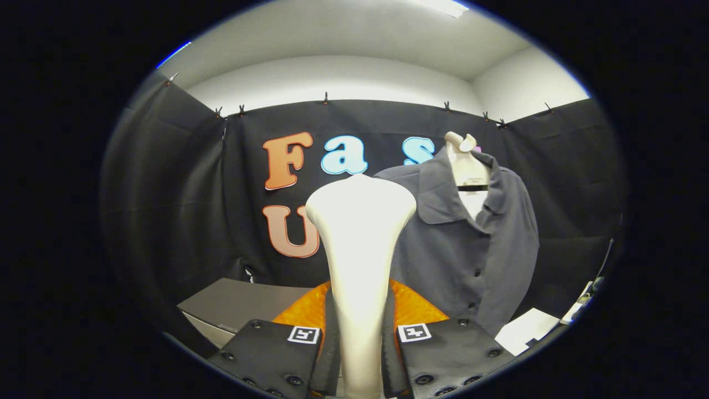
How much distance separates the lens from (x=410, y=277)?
1.000 feet

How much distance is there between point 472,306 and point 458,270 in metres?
0.14

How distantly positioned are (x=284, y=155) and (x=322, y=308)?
1037 millimetres

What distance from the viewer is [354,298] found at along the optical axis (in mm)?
100

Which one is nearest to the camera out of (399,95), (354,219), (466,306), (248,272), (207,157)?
(354,219)

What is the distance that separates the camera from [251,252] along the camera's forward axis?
982mm

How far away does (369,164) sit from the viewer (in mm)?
983

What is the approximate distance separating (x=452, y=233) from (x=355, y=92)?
57.83 inches

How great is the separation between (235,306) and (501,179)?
32.05 inches

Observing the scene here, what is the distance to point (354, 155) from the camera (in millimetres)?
980

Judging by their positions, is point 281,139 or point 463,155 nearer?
point 463,155

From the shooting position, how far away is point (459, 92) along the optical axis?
4.676 feet

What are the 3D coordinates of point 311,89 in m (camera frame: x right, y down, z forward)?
(-0.395, -1.104, 1.154)

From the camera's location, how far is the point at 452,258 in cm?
31.5

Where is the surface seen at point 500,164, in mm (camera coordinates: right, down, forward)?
(1055, -359, 1018)

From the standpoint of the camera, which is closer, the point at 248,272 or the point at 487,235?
the point at 487,235

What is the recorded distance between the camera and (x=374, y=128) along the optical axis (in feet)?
3.25

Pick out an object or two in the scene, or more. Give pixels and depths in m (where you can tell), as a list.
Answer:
- shirt [471,244]: 0.316 m
- grey box [232,307]: 0.348 m
- pale hanger [462,149]
- steamer [360,244]: 0.113 m
